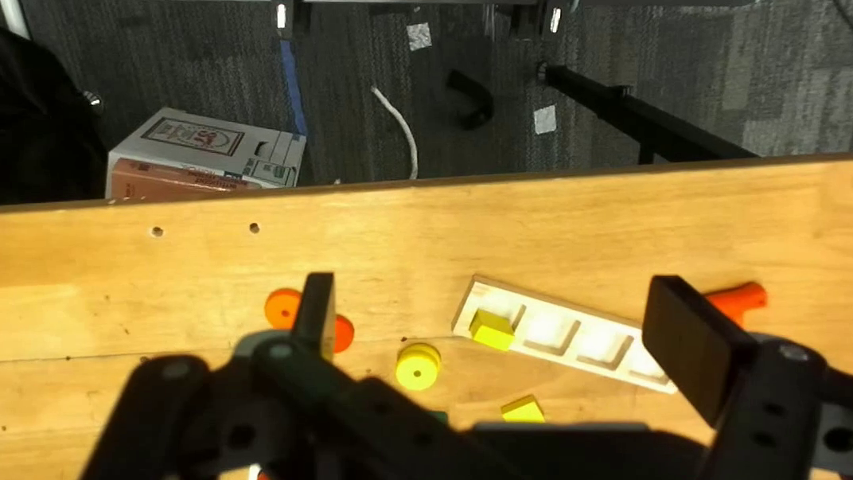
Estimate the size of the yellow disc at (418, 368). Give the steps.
Physical size ≈ 4.2 cm
Endpoints: (418, 344), (418, 390)
Apparent size = 390 − 344 = 46 px
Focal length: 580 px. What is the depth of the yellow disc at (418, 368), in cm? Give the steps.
Distance = focal length × physical size / apparent size = 580 × 4.2 / 46 = 53.0 cm
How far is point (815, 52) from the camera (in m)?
1.300
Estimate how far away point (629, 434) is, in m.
0.095
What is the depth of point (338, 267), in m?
0.495
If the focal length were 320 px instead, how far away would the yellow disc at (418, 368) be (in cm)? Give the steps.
Distance = focal length × physical size / apparent size = 320 × 4.2 / 46 = 29.2 cm
